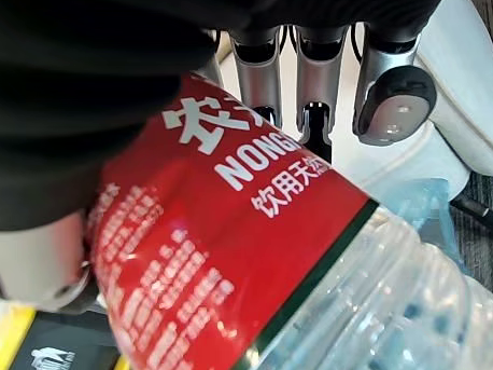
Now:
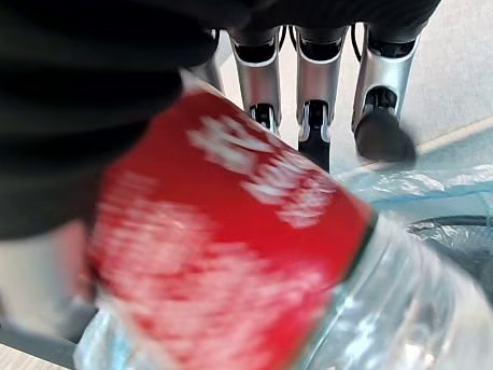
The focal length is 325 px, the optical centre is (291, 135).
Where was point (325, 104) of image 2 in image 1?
on the gripper
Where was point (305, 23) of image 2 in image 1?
on the gripper
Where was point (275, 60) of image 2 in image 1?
on the gripper
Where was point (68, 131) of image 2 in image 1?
on the gripper
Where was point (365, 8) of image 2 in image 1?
on the gripper
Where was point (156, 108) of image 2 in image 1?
on the gripper
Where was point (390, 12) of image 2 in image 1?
on the gripper
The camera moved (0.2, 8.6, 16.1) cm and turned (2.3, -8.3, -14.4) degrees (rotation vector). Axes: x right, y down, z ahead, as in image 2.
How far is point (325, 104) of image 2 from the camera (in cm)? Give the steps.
Same point in image 1: it moves with the camera, so can't triangulate
Estimated depth ≈ 13.7 cm
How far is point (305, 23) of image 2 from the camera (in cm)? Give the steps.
Same point in image 1: it moves with the camera, so can't triangulate
Estimated depth ≈ 7.6 cm
